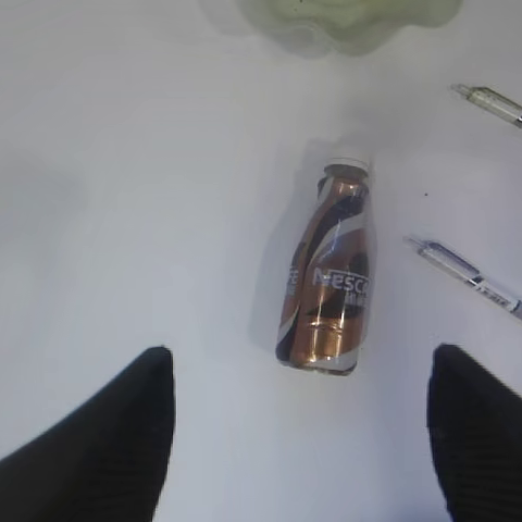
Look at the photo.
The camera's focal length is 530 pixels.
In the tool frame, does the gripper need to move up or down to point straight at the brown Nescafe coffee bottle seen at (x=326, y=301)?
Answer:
down
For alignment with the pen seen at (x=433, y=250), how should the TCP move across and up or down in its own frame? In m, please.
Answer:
right by 0.104 m, down by 0.081 m
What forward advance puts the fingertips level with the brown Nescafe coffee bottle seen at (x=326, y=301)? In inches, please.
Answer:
8.5 in
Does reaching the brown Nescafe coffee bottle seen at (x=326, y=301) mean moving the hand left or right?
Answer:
right
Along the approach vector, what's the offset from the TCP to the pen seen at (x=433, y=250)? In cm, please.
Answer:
28.2 cm
